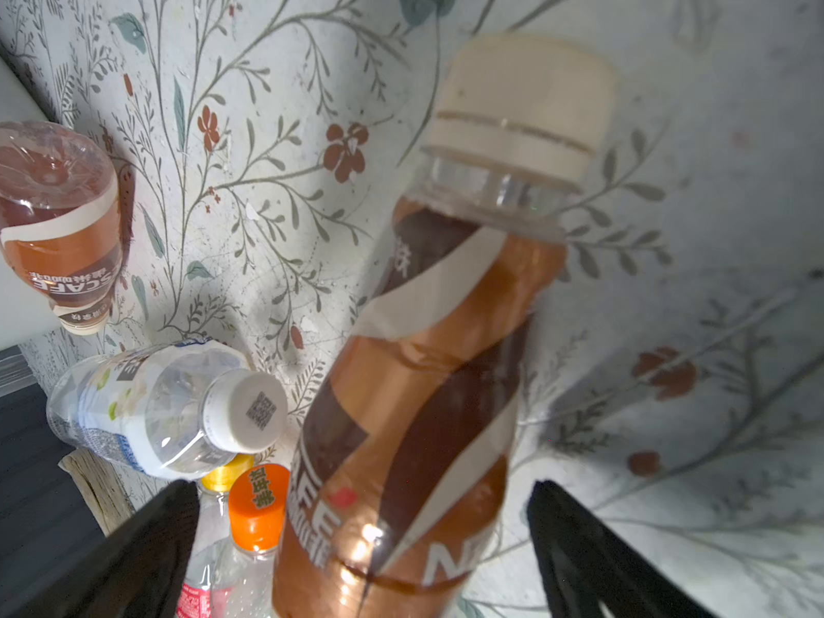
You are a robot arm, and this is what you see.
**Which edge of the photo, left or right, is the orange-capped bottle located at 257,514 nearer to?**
left

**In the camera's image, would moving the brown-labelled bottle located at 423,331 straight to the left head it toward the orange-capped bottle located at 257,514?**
yes

